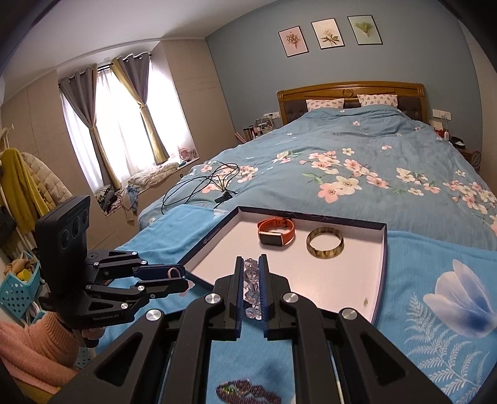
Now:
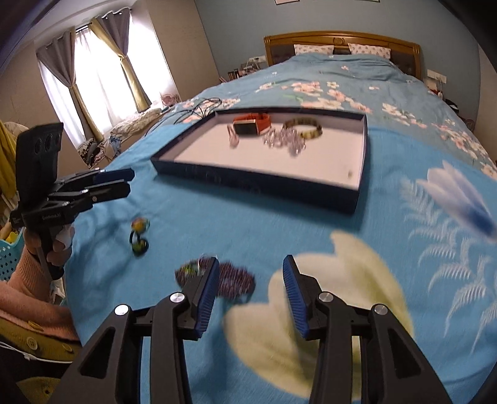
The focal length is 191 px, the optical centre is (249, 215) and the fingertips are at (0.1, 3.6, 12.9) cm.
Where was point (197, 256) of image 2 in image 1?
[234, 379]
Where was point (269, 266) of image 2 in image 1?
[292, 390]
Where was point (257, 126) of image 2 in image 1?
[283, 239]
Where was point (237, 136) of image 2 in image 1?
[262, 246]
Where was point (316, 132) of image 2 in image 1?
[338, 249]
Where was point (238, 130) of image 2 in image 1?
[263, 239]
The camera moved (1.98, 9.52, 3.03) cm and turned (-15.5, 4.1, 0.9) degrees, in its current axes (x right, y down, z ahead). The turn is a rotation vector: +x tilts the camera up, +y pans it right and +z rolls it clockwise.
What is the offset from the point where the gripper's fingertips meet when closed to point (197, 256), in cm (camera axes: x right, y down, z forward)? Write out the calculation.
In image 1: (234, 379)
Lens distortion: too large to triangulate
Estimated depth ≈ 16.5 cm
Right of the camera ≈ -4.7 cm
Down from the camera ≈ 3.7 cm
From the fingertips = (right, down, depth) − fingertips = (-4.7, 3.7, 16.5) − (0.1, 3.6, 12.9) = (-4.8, 0.1, 3.6) cm
Between the fingers? no
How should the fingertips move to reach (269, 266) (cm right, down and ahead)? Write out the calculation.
In image 1: (292, 390)
Lens distortion: too large to triangulate
Estimated depth ≈ 14.4 cm
Right of the camera = (x − centre x) × depth ÷ focal length = (269 − 249) × 14.4 ÷ 191 = 1.5 cm
Down from the camera = (y − centre y) × depth ÷ focal length = (266 − 215) × 14.4 ÷ 191 = 3.8 cm
From the fingertips = (right, down, depth) − fingertips = (1.5, 3.8, 14.4) − (0.1, 3.6, 12.9) = (1.4, 0.2, 1.5) cm
Between the fingers? maybe
